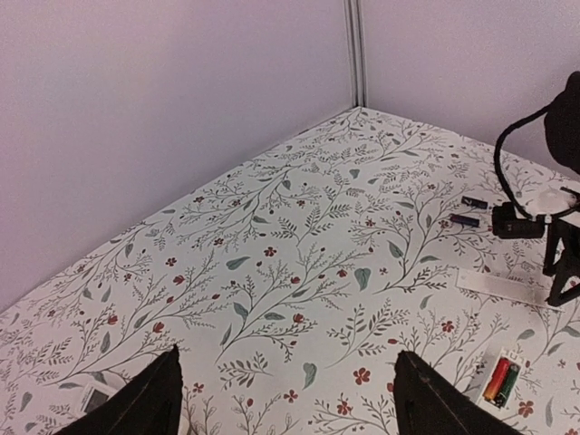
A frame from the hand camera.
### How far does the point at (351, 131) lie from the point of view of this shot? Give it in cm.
65.2 cm.

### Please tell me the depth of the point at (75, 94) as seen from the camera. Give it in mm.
357 mm.

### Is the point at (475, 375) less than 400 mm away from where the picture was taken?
Yes.

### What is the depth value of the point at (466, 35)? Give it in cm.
50.8 cm.

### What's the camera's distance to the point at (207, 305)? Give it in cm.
34.7 cm.

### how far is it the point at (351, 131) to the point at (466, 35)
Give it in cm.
34.5 cm.

